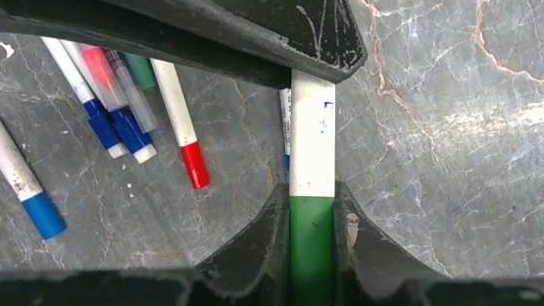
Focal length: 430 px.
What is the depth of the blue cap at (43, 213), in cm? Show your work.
Real size ~ 3.0 cm
Edge pixels: (32, 197), (57, 235)
Size in pixels = sqrt((57 - 32)**2 + (235 - 197)**2) = 45 px
Depth = focal length * real size / size in pixels = 430 * 3.0 / 45 = 28.7 cm
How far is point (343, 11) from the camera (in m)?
0.114
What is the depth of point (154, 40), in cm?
10.1
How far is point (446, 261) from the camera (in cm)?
29.0
